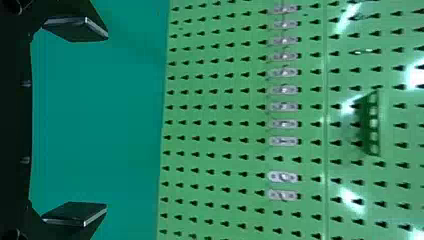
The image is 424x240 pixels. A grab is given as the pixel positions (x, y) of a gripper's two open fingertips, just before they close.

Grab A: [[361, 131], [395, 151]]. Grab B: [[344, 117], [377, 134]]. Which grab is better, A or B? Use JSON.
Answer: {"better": "A", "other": "finger_hits_object"}

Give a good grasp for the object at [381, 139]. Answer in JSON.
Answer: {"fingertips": [[361, 111], [390, 108]]}

